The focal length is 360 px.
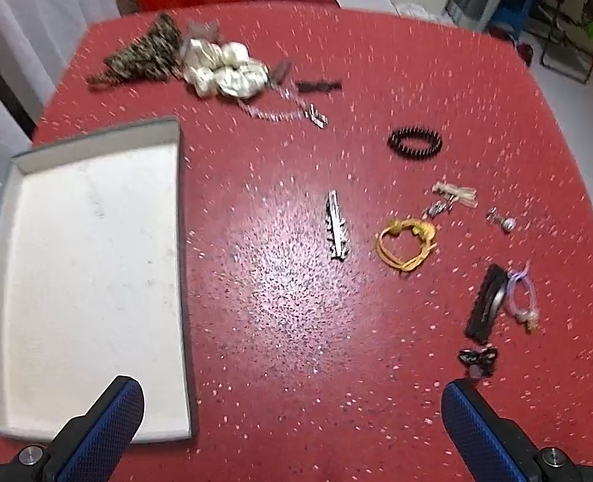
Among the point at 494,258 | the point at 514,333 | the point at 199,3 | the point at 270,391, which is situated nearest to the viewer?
the point at 270,391

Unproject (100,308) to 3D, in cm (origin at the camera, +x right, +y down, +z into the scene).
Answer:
(-17.7, 5.8, 28.4)

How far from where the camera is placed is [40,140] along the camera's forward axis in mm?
362

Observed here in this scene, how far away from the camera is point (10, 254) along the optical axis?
0.947ft

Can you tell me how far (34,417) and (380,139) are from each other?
0.461m

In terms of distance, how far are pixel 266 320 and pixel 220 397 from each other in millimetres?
77

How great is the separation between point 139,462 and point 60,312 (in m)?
0.157

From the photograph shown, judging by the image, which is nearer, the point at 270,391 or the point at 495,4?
the point at 270,391

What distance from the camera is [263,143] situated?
0.369m

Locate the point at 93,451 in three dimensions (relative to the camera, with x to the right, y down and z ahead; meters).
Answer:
(-0.051, 0.051, 0.068)

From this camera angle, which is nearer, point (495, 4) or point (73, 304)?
point (73, 304)

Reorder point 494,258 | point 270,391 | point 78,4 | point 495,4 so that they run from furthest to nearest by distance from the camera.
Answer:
point 495,4
point 78,4
point 494,258
point 270,391

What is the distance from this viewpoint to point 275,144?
1.212 feet

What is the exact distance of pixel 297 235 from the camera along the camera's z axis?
0.329 meters

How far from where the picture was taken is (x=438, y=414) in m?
0.272

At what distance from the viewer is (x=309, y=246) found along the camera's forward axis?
0.326 m

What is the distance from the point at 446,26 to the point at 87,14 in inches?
33.26

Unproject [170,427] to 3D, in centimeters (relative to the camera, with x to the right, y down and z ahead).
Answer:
(-10.4, 15.1, 25.1)

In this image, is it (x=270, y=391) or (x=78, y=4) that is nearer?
(x=270, y=391)

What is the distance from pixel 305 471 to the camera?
248 mm

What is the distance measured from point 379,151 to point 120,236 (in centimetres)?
28.1

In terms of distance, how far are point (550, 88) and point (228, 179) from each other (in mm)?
1891

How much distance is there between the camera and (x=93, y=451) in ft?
0.222
